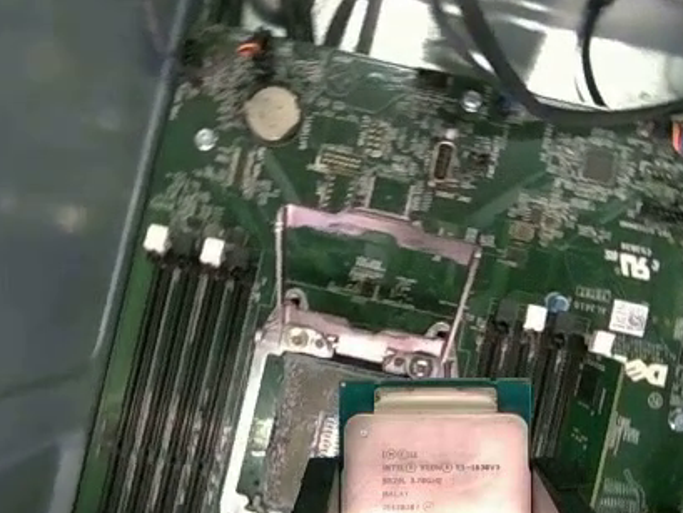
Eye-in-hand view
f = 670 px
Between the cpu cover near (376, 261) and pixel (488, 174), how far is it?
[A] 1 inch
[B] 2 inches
[B] 2 inches
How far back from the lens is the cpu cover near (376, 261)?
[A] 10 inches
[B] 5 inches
[A] 10 inches
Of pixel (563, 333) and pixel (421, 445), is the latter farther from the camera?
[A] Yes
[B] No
[B] No
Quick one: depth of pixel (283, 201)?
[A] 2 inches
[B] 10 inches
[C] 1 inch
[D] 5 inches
[B] 10 inches
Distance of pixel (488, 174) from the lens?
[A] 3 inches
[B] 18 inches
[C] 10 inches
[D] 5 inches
[C] 10 inches
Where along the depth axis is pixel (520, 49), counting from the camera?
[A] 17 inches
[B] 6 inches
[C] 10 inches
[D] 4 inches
[C] 10 inches
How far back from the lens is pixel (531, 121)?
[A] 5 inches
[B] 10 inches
[B] 10 inches
